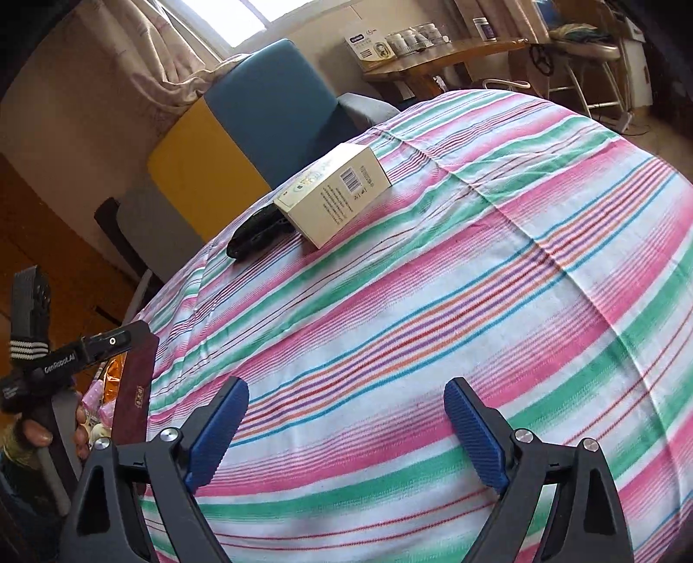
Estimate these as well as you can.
camera proximity pixel x=412, y=368 vs pixel x=412, y=475: pixel x=412, y=475
proximity winner pixel x=315, y=518 vs pixel x=293, y=244: pixel x=315, y=518
pixel x=162, y=279 depth (centimeters): 106.2
camera-to-pixel x=282, y=527 distance (centimeters): 10.7
depth to pixel x=202, y=241 (centimeters): 96.2
Euclidean pixel x=293, y=244–pixel x=282, y=527 (centimeters): 24.7
dist pixel x=315, y=518 to pixel x=412, y=475 (centimeters): 5.8
Euclidean distance pixel x=162, y=279 to pixel x=412, y=368 (centimeters): 131.4
